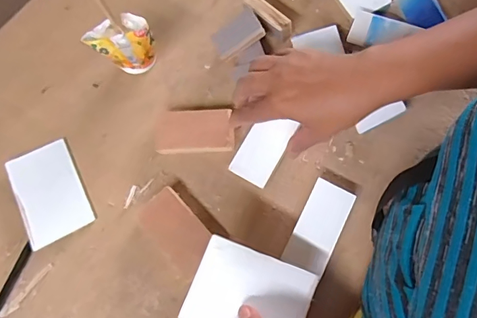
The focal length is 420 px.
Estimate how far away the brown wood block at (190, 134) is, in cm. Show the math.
Opposite edges: (156, 134), (234, 131)
Real size ~ 8.6 cm
Size in the image = sqrt((234 - 156)**2 + (134 - 131)**2) = 78 px
Depth = focal length * real size / size in the image = 420 * 8.6 / 78 = 46.3 cm
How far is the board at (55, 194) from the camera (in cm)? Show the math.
Opposite edges: (30, 151), (64, 236)
Real size ~ 10.0 cm
Size in the image = sqrt((64 - 30)**2 + (236 - 151)**2) = 92 px
Depth = focal length * real size / size in the image = 420 * 10.0 / 92 = 45.7 cm
